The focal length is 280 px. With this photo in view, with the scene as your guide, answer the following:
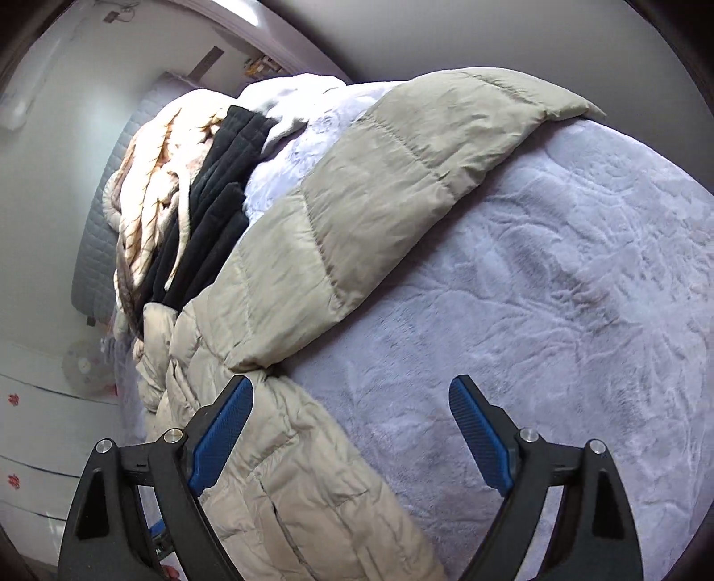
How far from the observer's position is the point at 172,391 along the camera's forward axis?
0.299m

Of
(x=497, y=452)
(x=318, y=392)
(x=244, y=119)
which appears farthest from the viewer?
(x=244, y=119)

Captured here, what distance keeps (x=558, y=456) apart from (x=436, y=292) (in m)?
0.119

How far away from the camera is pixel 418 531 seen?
4.51 inches

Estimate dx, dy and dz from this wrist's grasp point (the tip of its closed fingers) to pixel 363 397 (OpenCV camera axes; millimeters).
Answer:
(8, 27, 47)

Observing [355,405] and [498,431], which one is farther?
[355,405]

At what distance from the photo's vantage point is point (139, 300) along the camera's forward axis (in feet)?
1.374

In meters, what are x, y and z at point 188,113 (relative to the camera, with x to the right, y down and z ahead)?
(-0.289, -0.340, 0.343)

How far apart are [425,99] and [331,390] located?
0.722ft

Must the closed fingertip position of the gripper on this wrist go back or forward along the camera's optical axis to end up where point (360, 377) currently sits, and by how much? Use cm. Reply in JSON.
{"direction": "forward", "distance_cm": 5.1}

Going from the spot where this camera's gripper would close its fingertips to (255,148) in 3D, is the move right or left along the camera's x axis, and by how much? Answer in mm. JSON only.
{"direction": "left", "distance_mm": 147}

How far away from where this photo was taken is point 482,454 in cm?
7.0

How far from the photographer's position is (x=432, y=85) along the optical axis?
0.146m

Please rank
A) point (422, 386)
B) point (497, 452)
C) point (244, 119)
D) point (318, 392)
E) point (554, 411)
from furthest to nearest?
1. point (244, 119)
2. point (318, 392)
3. point (422, 386)
4. point (554, 411)
5. point (497, 452)

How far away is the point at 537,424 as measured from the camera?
0.301 feet

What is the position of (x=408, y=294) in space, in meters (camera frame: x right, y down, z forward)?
(0.038, -0.005, 0.170)

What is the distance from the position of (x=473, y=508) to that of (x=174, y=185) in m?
0.564

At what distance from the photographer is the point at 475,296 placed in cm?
14.2

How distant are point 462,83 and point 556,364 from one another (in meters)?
0.179

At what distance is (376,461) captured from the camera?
15.4 centimetres

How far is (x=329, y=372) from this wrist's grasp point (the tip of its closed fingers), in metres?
0.072

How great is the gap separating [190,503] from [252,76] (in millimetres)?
1725

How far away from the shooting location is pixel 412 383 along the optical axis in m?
0.155

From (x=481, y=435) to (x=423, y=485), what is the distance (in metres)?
0.085

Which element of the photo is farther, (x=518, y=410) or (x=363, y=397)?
(x=363, y=397)

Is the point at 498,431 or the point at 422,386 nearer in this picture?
the point at 498,431

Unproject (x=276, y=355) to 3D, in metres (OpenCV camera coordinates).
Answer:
(-0.059, 0.044, 0.216)
